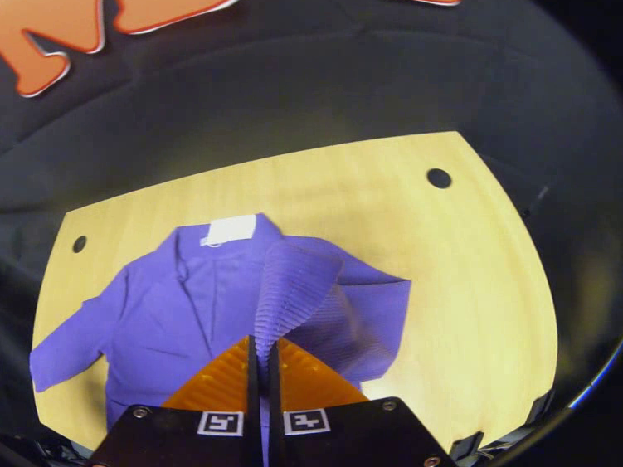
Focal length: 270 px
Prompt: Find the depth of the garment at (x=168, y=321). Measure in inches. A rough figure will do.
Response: 14 inches

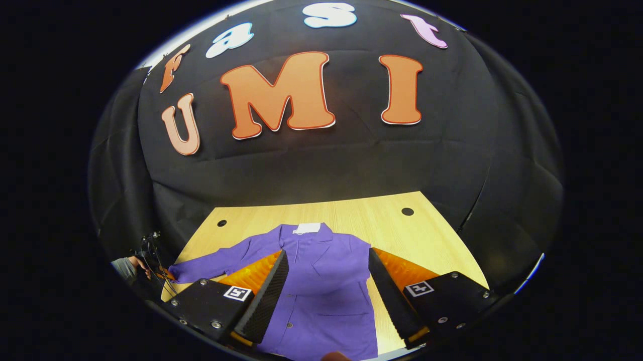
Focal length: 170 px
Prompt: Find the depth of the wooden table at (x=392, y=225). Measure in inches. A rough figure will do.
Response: 21 inches

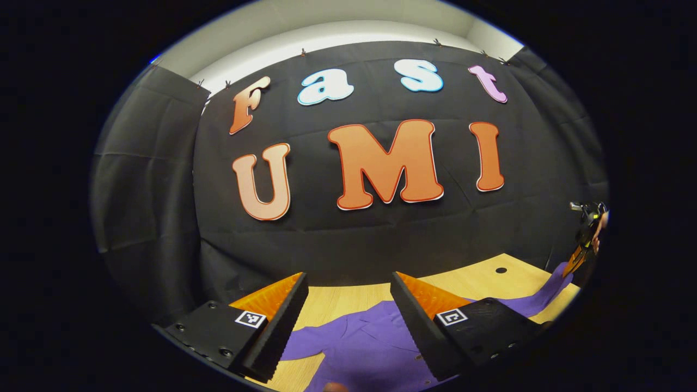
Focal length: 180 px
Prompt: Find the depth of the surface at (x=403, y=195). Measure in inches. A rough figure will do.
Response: 23 inches

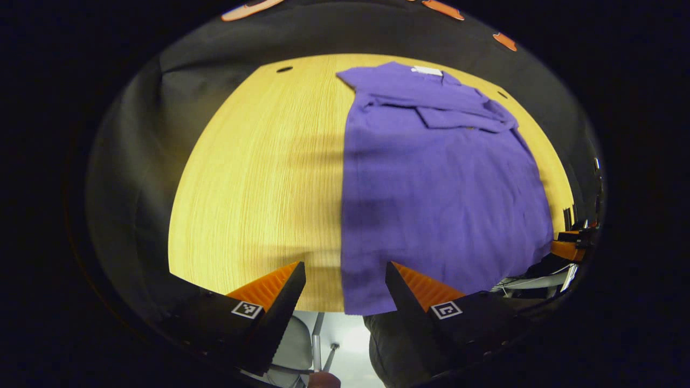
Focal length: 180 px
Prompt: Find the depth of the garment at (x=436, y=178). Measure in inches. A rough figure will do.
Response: 8 inches

